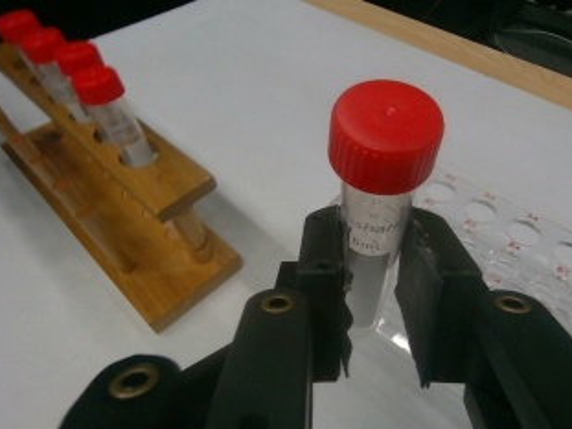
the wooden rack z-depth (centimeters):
29
